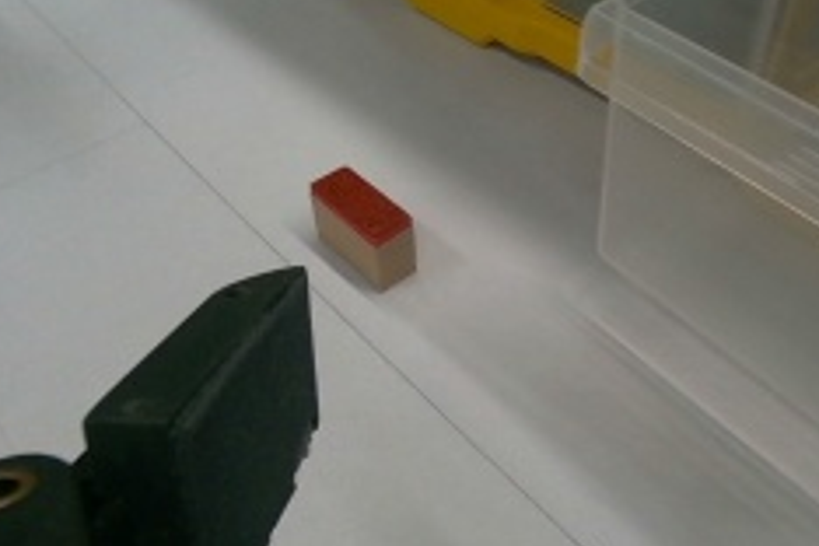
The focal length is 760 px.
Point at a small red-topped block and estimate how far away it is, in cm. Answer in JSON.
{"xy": [365, 229], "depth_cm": 22.8}
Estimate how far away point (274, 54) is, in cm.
33.1
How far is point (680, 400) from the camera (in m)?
0.22
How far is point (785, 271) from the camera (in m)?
0.17
